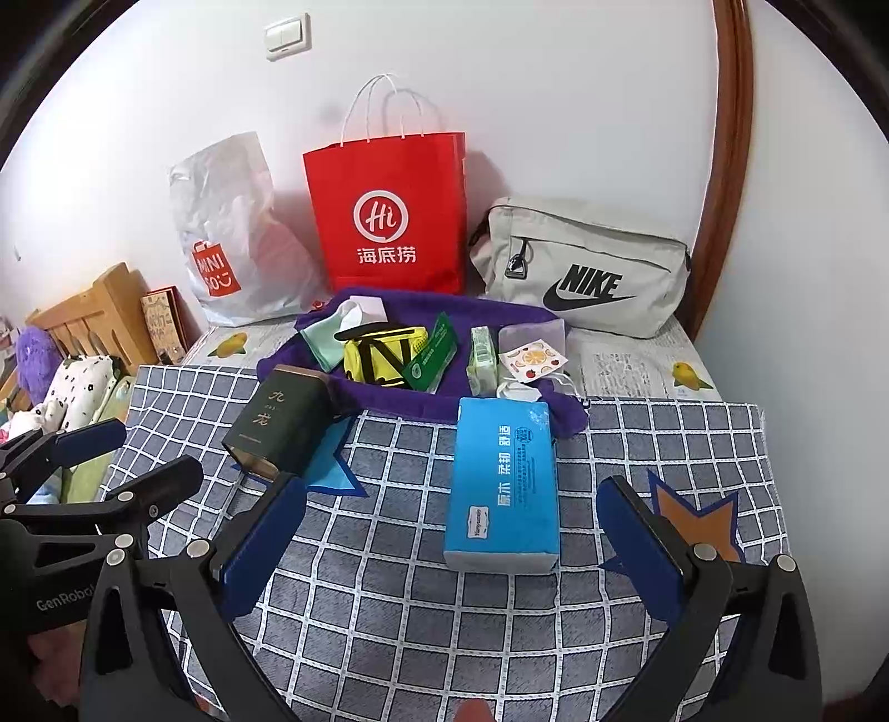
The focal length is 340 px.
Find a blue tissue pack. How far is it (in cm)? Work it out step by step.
Location: (503, 489)
Opposite edges: (450, 483), (557, 489)
Span in pixels = √((557 - 450)² + (489 - 483)²) = 107 px
Real span ≈ 8.7 cm
Depth = focal length · real span / span in pixels = 340 · 8.7 / 107 = 27.6 cm
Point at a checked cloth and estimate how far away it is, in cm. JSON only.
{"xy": [389, 611], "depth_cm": 23.5}
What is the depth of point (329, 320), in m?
0.430
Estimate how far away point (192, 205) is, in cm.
35.1
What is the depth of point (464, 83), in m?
0.406
